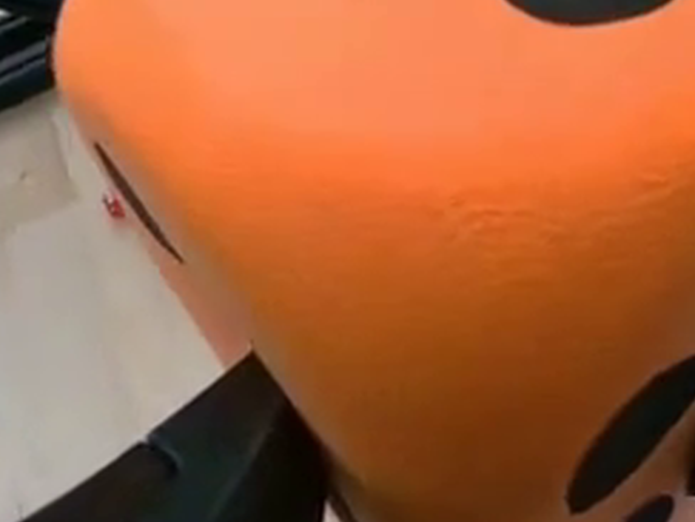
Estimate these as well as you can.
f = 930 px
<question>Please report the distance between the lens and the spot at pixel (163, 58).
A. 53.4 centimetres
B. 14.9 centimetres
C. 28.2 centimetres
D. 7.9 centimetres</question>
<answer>D</answer>
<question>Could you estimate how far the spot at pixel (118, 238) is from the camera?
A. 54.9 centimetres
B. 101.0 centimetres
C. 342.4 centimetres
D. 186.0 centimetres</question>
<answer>A</answer>
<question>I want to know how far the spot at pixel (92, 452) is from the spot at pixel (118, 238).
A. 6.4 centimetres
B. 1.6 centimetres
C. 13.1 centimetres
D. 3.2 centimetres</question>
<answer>C</answer>
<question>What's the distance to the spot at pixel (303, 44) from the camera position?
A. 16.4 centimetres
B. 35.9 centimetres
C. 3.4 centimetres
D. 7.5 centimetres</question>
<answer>D</answer>
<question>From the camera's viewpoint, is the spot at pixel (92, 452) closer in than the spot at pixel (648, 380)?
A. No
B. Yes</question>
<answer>A</answer>
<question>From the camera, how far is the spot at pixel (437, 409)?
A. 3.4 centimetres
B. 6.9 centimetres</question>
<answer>B</answer>
